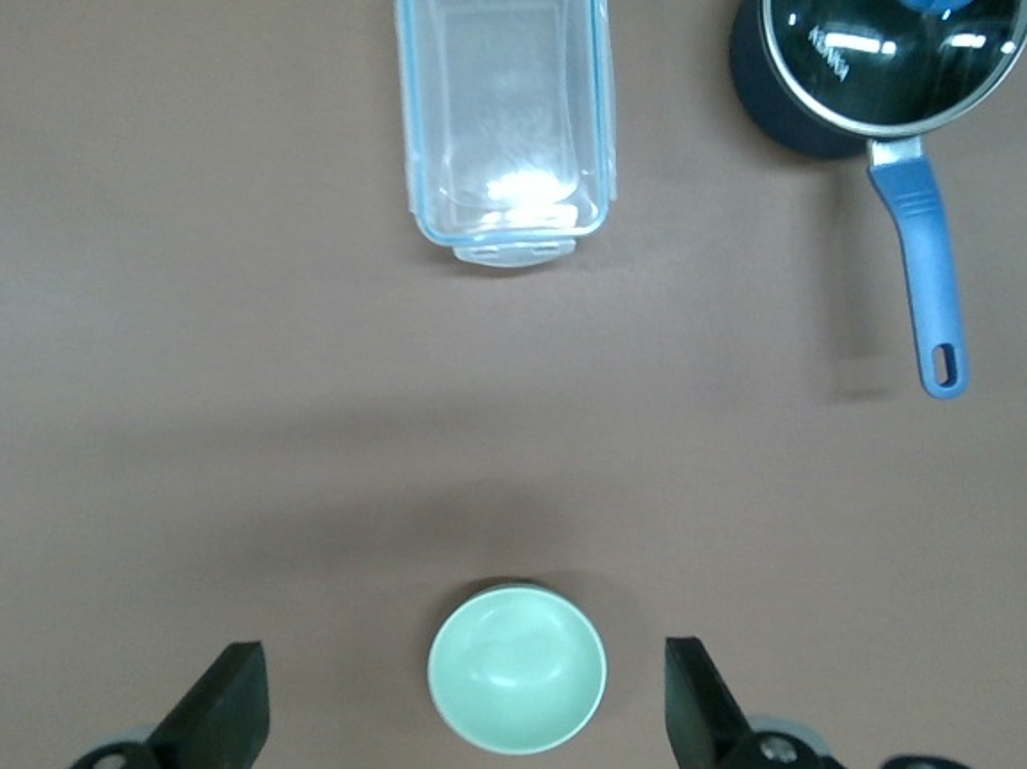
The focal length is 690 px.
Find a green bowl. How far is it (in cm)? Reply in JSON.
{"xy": [517, 661], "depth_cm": 56.9}
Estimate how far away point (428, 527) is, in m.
0.56
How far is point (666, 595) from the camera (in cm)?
56.9
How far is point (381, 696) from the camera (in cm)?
58.3
